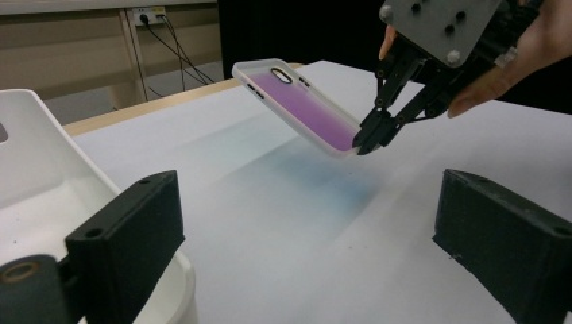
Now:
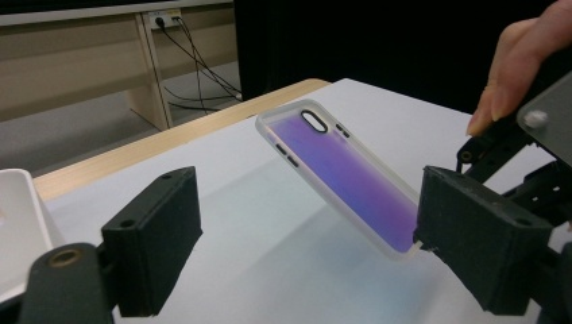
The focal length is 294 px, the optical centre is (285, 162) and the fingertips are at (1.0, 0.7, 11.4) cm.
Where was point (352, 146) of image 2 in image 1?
[311, 93]
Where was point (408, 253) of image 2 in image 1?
[347, 151]
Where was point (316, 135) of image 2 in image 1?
[282, 84]
